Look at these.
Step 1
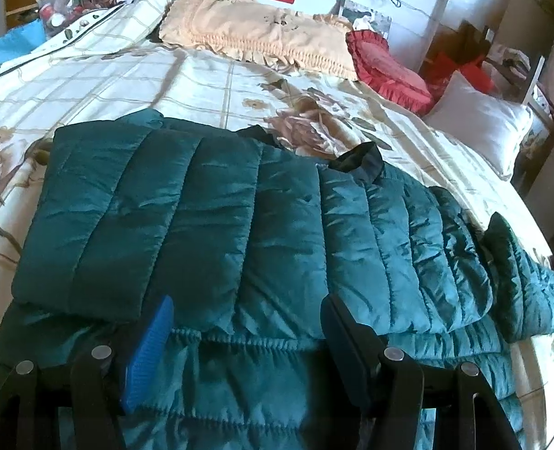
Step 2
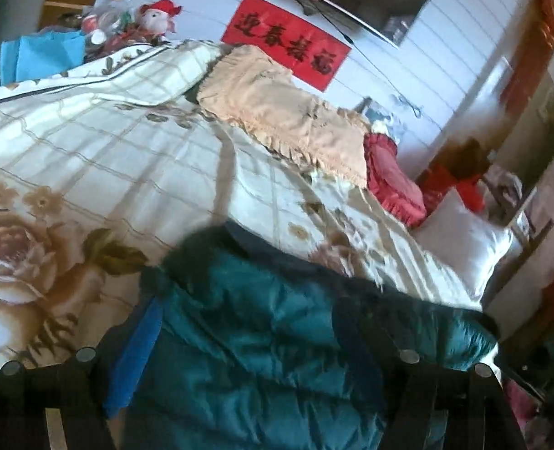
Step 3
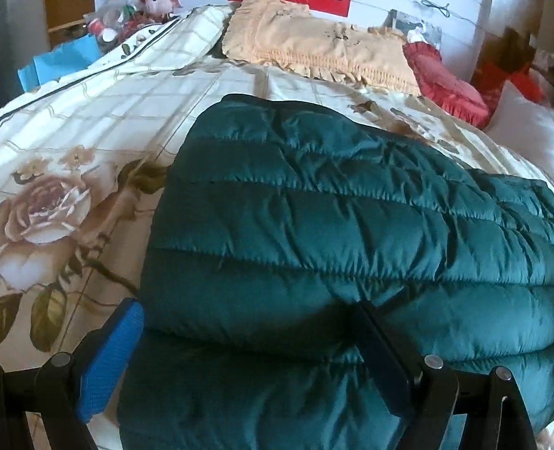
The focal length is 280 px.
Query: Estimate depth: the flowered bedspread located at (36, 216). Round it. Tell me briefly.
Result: Looks like 21 centimeters.
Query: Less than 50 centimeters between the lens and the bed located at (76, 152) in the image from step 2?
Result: Yep
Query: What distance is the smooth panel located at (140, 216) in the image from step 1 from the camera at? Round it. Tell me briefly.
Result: The depth is 16 centimeters.
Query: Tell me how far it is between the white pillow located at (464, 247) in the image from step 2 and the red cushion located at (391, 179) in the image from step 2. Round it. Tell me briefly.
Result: About 39 centimeters apart.
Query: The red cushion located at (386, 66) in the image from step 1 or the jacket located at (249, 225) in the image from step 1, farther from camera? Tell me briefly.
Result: The red cushion is deeper.
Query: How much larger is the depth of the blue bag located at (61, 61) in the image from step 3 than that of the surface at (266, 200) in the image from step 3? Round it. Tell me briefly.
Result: I'd say 41 centimeters.
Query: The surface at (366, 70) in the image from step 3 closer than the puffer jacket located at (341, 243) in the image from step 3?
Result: Nope
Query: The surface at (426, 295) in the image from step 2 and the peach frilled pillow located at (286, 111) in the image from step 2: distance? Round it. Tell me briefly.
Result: Around 69 centimeters, point to point.
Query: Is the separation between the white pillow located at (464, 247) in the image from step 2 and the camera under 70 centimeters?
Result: Nope
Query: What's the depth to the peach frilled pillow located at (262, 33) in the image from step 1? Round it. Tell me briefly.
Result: Its depth is about 73 centimeters.
